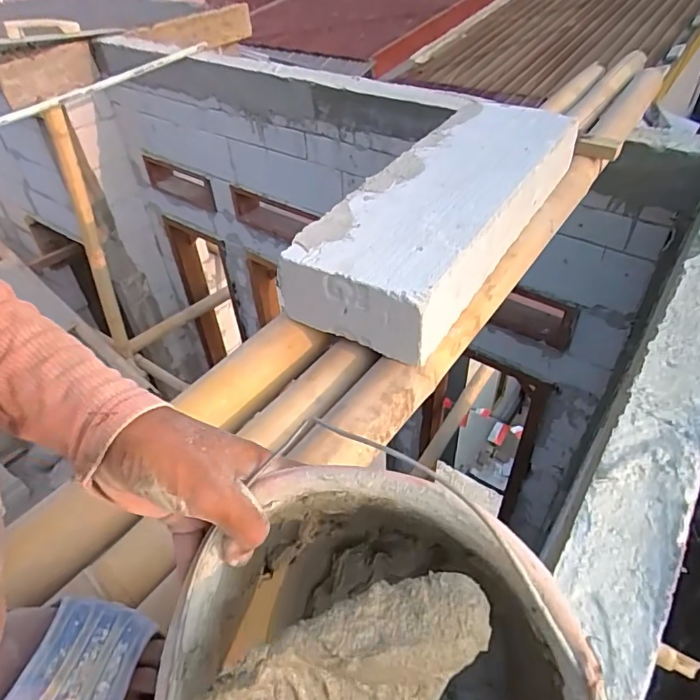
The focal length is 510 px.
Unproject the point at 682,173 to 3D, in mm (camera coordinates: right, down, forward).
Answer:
(696, -369, 1062)

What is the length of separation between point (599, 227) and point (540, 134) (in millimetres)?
545

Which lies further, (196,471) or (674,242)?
(674,242)

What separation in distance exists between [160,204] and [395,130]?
1.524 metres

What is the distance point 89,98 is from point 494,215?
236.8cm

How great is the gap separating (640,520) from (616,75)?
1090 millimetres

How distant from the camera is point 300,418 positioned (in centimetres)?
57.9

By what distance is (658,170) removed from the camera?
1088 mm

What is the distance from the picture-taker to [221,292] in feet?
9.047

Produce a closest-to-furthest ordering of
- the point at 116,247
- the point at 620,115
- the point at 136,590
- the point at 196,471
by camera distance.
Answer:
the point at 196,471, the point at 136,590, the point at 620,115, the point at 116,247

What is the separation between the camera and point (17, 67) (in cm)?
206.5

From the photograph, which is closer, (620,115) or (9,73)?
(620,115)

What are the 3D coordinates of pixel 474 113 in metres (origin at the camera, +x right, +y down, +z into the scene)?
(0.216, -0.412, 0.885)

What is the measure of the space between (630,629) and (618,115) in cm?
107.3

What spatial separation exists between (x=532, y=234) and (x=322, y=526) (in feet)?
1.942

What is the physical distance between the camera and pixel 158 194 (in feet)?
8.302

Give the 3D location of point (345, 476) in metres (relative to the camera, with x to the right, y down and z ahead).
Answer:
(-0.003, 0.074, 0.295)

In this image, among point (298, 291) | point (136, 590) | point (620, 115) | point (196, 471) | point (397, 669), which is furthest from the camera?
point (620, 115)

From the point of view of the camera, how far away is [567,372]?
1.550 metres

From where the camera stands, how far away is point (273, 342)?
2.109ft

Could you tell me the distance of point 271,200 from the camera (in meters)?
2.044

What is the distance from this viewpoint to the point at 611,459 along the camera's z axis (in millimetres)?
549

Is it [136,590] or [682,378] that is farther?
[682,378]
